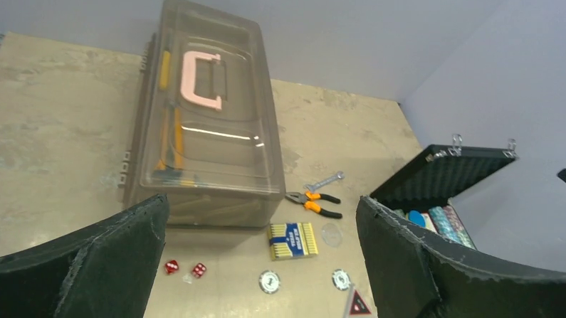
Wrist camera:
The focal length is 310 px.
side shift to align with the dice near [171, 265]: left: 163 millimetres
side shift to align with the box near [204, 157]: left: 88 millimetres
end effector approach offset of the dice near [171, 265]: 105 millimetres
the box near [204, 157] forward offset from the jaw tips along the gripper's pointing direction: 174 millimetres
